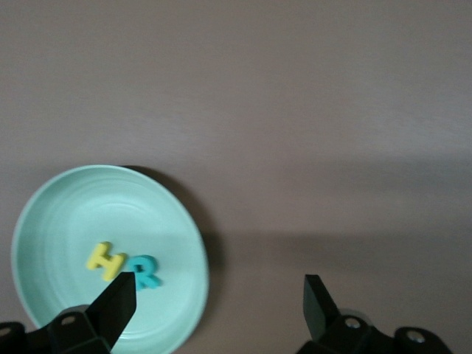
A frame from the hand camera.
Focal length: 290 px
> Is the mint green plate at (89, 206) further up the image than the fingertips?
Yes.
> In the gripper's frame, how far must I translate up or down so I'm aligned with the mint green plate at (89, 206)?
Up 2.4cm.
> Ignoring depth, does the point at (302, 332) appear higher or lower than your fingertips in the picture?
Lower.
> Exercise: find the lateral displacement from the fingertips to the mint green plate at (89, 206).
Left 14.3cm.
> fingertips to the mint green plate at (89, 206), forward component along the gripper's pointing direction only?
13.1cm.
